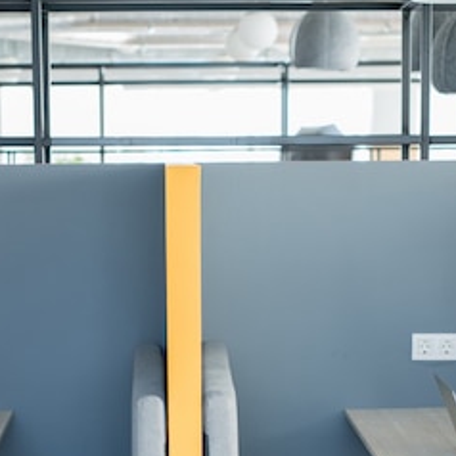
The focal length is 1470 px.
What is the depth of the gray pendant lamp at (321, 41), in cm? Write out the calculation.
Endpoints: (291, 43), (359, 43)
True span ≈ 33.7 cm
Apparent span = 359 - 291 = 68 px
Depth = focal length * true span / apparent span = 1470 * 33.7 / 68 = 728.5 cm
